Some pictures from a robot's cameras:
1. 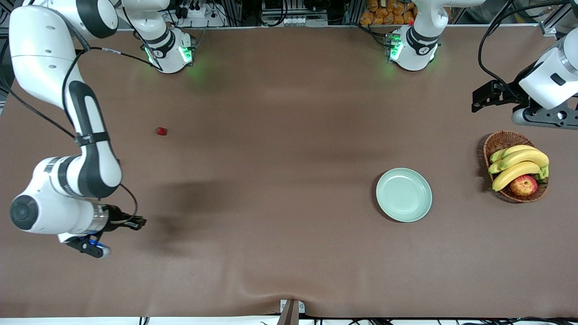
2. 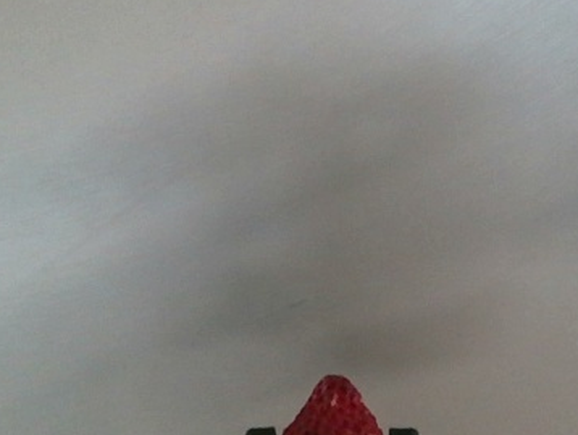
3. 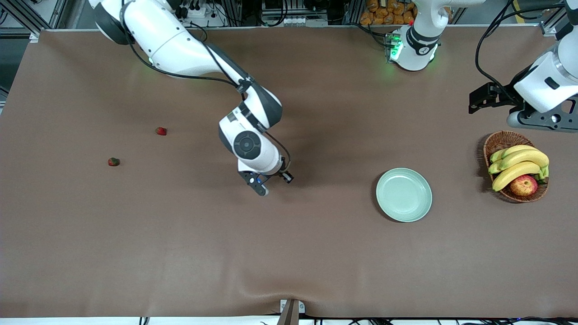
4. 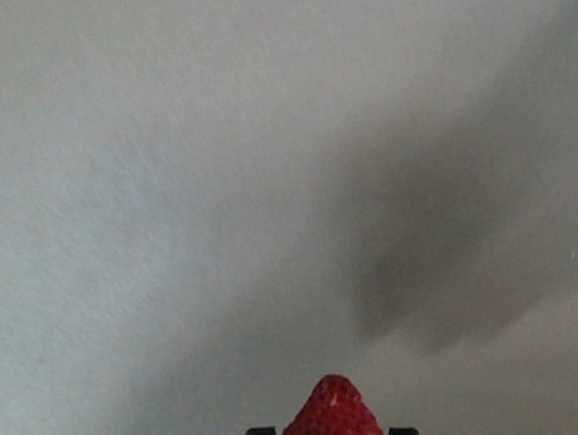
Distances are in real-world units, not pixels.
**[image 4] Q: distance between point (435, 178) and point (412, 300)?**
Around 4.1cm.

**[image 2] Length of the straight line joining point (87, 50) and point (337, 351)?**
Around 16.9cm.

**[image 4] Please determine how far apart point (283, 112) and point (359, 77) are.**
Around 2.5cm.

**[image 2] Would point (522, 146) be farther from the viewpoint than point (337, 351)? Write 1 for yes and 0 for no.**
0

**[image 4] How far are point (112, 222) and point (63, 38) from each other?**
Around 5.6cm.

